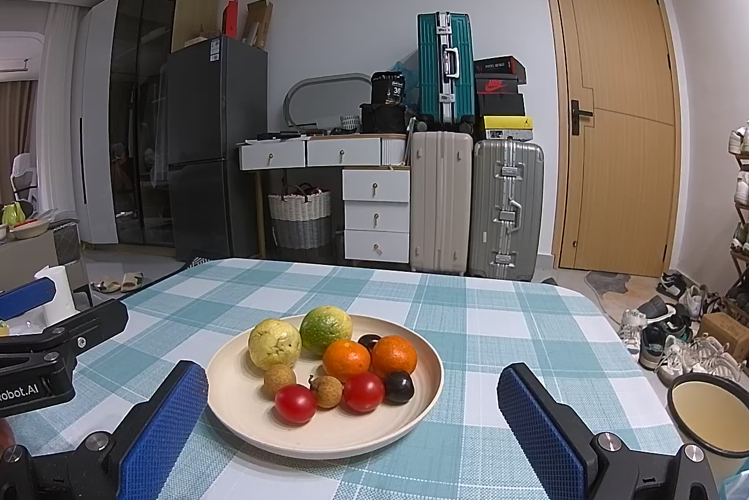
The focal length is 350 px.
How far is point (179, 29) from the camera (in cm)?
200.3
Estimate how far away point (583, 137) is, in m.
1.929
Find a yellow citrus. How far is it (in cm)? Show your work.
Position in the image: (275, 344)
Opposite edges: (248, 344), (301, 344)
Size in pixels = 301 - 248 = 53 px
True size ≈ 4.8 cm
Depth = focal length × true size / size in pixels = 350 × 4.8 / 53 = 31.7 cm
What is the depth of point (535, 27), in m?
1.769
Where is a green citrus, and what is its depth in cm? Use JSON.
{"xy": [326, 330], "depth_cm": 32.8}
